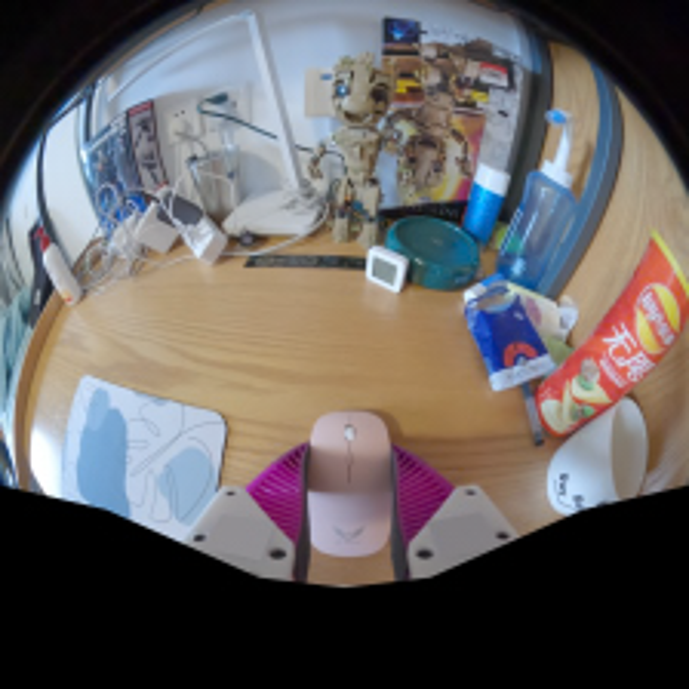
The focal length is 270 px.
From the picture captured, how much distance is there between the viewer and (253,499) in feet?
0.299

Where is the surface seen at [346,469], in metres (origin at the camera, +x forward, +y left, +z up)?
(0.143, 0.000, -0.072)

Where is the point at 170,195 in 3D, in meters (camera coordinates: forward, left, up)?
(0.278, 0.251, 0.213)

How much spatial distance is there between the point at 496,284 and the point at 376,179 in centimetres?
19.5

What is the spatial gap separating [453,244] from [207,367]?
323mm

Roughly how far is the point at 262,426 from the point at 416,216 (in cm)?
31.9

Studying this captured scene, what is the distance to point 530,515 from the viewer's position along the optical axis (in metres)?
0.155

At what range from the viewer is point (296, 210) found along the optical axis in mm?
364

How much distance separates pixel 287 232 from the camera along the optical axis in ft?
1.136

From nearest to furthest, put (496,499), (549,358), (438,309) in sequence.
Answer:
(496,499), (549,358), (438,309)

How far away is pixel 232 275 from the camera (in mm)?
318

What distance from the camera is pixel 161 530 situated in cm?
14.3

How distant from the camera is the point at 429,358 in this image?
0.249 m

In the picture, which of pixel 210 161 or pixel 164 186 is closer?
pixel 210 161

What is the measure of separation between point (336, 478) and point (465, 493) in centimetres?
7.5

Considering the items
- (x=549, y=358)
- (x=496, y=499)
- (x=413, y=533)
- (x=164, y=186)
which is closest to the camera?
(x=413, y=533)

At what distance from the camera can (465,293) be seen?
11.13 inches

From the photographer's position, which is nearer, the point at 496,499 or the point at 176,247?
the point at 496,499

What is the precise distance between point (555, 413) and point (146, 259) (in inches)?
23.67

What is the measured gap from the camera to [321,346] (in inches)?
10.11

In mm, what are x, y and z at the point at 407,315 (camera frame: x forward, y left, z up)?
(280, -66, 30)

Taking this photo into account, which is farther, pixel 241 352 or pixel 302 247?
pixel 302 247

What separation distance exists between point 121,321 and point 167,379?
0.515 ft
